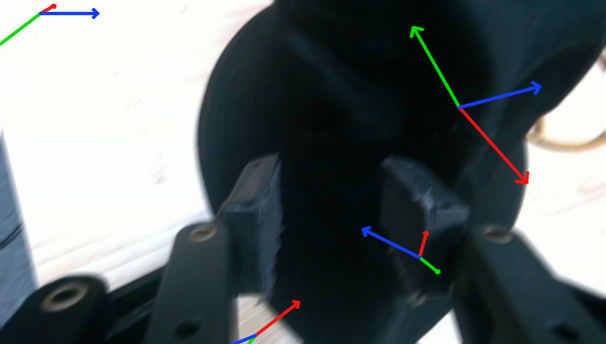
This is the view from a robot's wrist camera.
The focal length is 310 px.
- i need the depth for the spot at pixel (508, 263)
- 0.06 meters
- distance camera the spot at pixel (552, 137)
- 0.26 meters
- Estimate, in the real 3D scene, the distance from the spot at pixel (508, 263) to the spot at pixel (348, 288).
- 0.14 meters
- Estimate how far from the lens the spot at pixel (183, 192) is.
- 0.21 meters
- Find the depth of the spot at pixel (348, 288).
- 0.19 meters
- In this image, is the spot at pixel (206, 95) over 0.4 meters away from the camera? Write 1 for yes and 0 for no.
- 0
